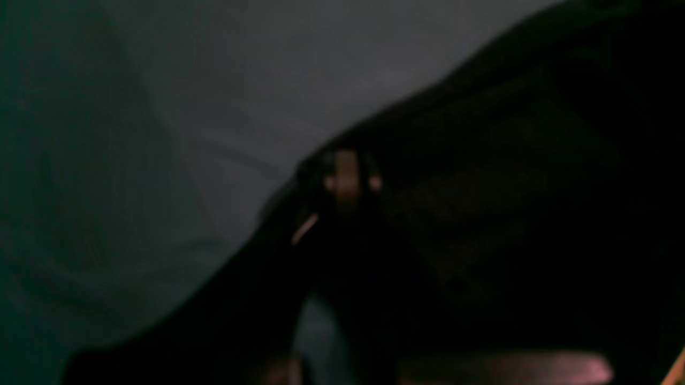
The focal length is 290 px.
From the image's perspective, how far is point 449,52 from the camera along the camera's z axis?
0.139 metres

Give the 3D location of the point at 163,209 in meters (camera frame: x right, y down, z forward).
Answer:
(-0.072, 0.006, 0.113)

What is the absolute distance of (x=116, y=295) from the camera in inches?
4.29

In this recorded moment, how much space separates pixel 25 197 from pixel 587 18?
260 millimetres

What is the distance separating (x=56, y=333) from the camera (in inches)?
4.12

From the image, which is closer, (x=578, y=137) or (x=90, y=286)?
(x=90, y=286)

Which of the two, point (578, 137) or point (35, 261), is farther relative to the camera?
point (578, 137)

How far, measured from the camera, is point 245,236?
11.9 centimetres

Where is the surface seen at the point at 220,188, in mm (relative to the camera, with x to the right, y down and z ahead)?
(-51, -3, 117)

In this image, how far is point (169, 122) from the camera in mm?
113

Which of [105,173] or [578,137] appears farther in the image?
[578,137]

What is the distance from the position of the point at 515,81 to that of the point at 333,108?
3.43 inches

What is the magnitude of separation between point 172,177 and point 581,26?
0.205 metres

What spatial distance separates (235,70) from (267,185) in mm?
49

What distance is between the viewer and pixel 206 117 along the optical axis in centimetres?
11.6

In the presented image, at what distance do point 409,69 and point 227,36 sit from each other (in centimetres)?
8.0

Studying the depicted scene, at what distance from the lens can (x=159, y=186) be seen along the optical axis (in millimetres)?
112

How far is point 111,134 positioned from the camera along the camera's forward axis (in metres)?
0.109

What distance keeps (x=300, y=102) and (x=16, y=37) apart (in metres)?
0.105

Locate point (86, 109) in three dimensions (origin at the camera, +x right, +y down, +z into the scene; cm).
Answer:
(-9.8, -3.2, 10.7)

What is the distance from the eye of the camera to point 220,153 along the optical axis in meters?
0.117
